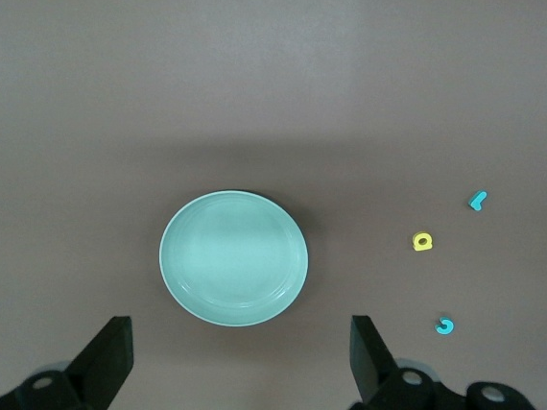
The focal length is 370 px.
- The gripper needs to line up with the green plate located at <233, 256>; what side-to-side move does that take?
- 3 centimeters left
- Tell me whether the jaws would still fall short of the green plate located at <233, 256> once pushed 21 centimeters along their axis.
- yes
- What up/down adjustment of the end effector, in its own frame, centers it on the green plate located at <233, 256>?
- 7 centimeters down
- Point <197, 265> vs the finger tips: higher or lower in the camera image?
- higher
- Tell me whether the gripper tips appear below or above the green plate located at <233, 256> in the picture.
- below
